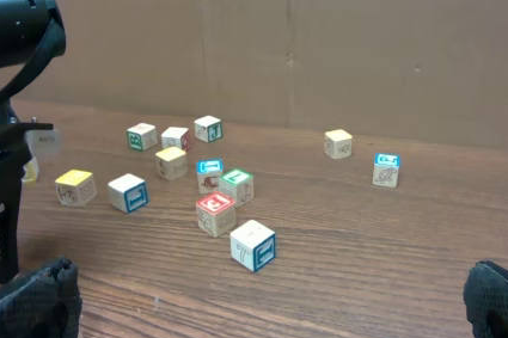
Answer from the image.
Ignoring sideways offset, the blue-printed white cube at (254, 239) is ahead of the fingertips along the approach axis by 208 millimeters.
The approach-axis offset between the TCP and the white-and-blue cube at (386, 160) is 352 millimeters.
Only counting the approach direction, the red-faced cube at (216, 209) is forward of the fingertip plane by 254 millimeters.
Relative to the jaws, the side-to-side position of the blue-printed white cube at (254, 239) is 26 millimeters left.
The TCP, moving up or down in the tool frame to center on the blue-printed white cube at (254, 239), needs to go 158 millimeters down.
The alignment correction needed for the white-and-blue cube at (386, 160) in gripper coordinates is 127 millimeters right and 154 millimeters down.
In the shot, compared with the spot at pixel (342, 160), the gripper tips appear lower.
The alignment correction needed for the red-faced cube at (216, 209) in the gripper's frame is 67 millimeters left and 159 millimeters down.
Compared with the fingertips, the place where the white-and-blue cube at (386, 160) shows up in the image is higher.
